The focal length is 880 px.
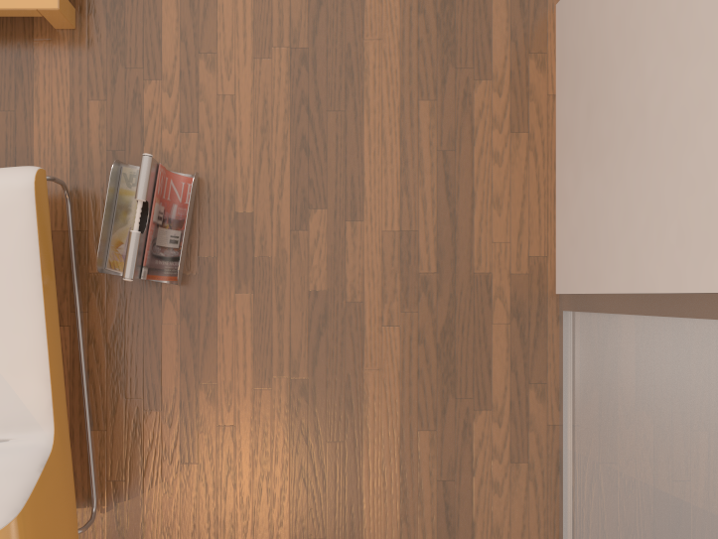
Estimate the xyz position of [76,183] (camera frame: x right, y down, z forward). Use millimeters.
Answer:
(-682, -209, 2101)

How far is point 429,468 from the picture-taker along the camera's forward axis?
7.00 feet

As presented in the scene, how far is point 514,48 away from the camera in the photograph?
218cm

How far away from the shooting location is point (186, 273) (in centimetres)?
211

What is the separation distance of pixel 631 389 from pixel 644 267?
26cm

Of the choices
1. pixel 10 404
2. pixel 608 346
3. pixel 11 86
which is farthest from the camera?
pixel 11 86

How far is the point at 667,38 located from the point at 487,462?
107cm

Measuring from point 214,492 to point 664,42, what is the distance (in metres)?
1.39

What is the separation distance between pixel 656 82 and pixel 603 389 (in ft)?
2.15

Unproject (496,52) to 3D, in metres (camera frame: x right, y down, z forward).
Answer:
(0.33, -0.53, 2.17)

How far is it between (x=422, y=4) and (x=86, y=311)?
1.10m

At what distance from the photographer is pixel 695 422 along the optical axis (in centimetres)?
144

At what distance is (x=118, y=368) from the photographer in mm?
2094

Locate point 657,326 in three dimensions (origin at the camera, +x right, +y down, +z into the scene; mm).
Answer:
(530, 101, 1599)

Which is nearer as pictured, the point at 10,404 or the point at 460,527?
the point at 10,404

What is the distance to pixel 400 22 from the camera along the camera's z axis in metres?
2.16

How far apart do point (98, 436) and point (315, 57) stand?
3.47ft

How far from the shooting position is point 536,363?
7.08ft

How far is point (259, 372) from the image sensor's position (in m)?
2.11

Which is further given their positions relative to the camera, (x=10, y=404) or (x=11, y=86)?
(x=11, y=86)

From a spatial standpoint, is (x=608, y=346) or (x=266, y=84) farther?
(x=266, y=84)

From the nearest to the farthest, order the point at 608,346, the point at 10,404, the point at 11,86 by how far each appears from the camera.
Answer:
the point at 10,404, the point at 608,346, the point at 11,86

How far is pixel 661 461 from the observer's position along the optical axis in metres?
1.57
